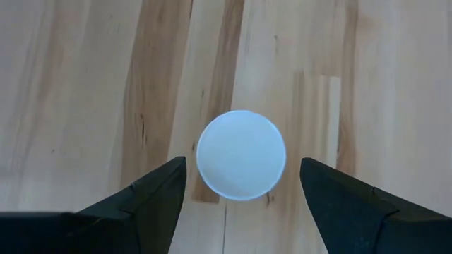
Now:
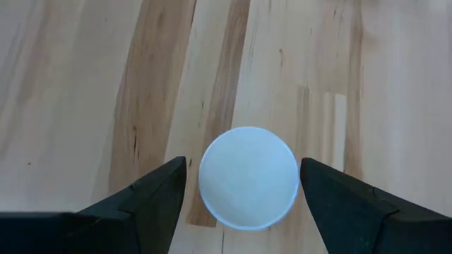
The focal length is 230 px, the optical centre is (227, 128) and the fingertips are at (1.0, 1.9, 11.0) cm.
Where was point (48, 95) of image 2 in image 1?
[63, 92]
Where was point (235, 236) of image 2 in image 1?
[236, 212]
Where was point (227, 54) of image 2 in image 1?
[225, 42]
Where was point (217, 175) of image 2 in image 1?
[213, 155]
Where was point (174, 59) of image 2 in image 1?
[175, 50]
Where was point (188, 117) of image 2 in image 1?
[189, 105]
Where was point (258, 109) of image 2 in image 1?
[254, 94]
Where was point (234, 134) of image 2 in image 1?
[229, 117]
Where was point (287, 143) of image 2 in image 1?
[278, 126]
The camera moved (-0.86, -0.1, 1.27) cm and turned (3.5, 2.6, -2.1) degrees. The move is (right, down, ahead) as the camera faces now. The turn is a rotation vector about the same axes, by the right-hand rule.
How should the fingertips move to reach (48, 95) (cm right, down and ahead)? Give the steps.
In image 1: (63, 92)
Lens distortion: small
With the camera's turn undone = (63, 92) rotated by (-3.5, -2.6, 2.1) degrees = (49, 99)
Shift in y = 99 - 95 = 4 px, too small to triangulate
Depth by eye ~ 16.7 cm
Right of the camera ~ -13.2 cm
Down from the camera ~ -2.5 cm
From the fingertips = (right, down, depth) - fingertips = (-13.2, -2.5, 16.7) - (1.0, 1.9, 11.0) = (-14.2, -4.4, 5.7) cm
Would closing now pinch that exact spot? no
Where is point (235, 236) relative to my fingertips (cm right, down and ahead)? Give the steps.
In image 1: (236, 212)
Lens distortion: small
With the camera's turn undone = (236, 212) rotated by (-3.5, -2.6, 2.1) degrees = (222, 228)
Shift in x = 222 - 235 = -13 px
Pixels from centre = 222 - 227 = -5 px
Depth = (focal length * move right - pixels from centre * move ahead) / shift = (230 * (-0.86) - (-5) * 1.27) / (-13) = (-197.8 - (-6.35)) / (-13) = -191.45 / (-13) = 14.7 cm
Right of the camera = (x - centre x) * depth / focal length = (235 - 227) * 14.7 / 230 = 0.5 cm
Down from the camera = (y - centre y) * depth / focal length = (236 - 128) * 14.7 / 230 = 6.9 cm
From the fingertips = (right, down, depth) - fingertips = (0.5, 6.9, 14.7) - (1.0, 1.9, 11.0) = (-0.5, 5.0, 3.7) cm
Would closing now pinch that exact spot? no
